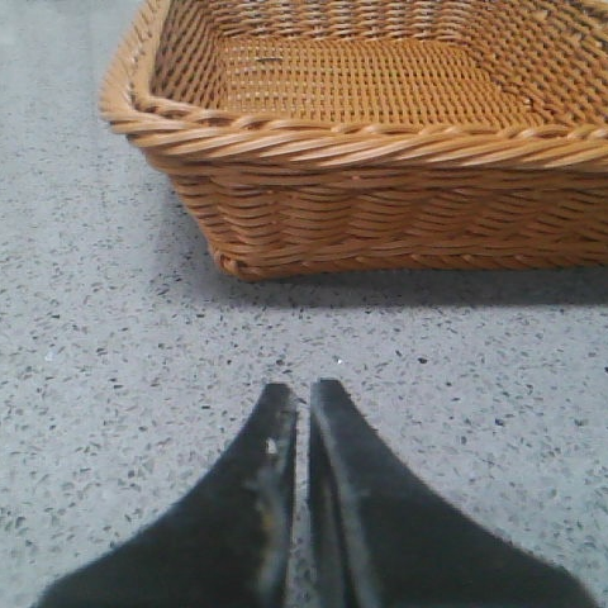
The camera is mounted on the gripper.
The forward offset of the brown basket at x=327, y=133 from the gripper's fingertips along the gripper's axis is 75mm.
To be in line with the brown basket, the fingertips should slide 9mm right.
The TCP, moving up or down in the tool frame to center on the brown basket, needs to go 49mm up.
